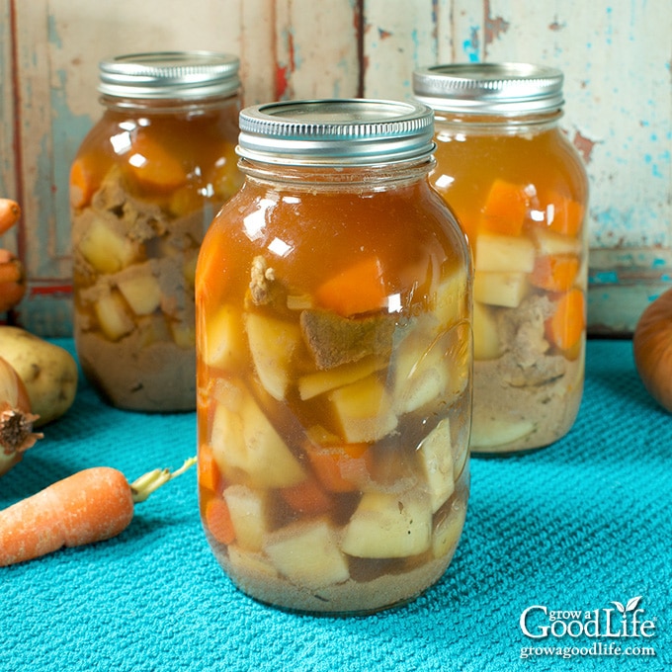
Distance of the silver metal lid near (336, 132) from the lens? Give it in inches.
22.7in
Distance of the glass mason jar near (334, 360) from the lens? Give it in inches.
23.2in
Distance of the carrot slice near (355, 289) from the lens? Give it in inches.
23.1in
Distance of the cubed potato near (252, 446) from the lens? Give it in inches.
23.9in
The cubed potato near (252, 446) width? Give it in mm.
25mm
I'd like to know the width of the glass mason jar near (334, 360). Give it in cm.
9.9cm
